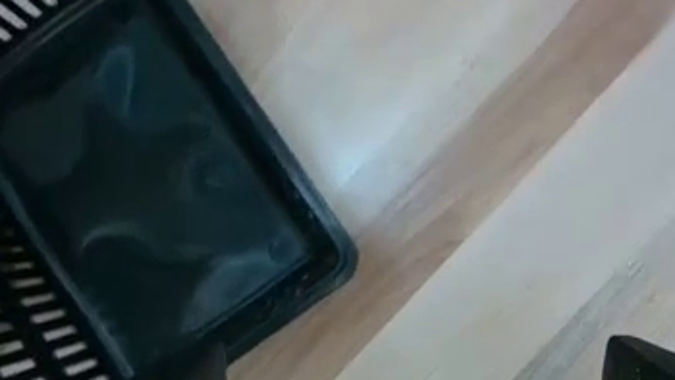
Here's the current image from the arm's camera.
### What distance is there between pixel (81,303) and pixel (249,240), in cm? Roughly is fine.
7 centimetres

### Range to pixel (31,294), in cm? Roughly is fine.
21 centimetres

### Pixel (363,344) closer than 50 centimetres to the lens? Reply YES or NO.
YES

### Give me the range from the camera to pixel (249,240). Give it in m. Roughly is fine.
0.22 metres

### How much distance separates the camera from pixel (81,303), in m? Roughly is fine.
0.23 metres

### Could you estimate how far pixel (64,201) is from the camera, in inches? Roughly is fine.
9 inches

